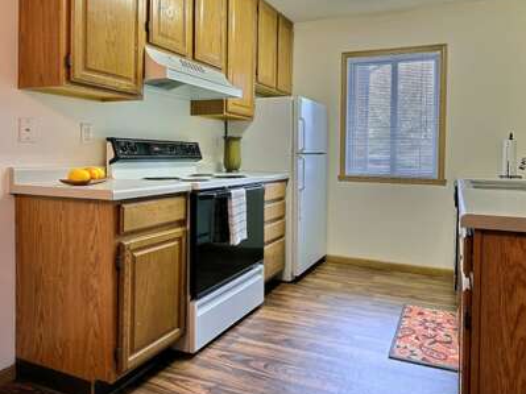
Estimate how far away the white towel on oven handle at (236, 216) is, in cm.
230.9
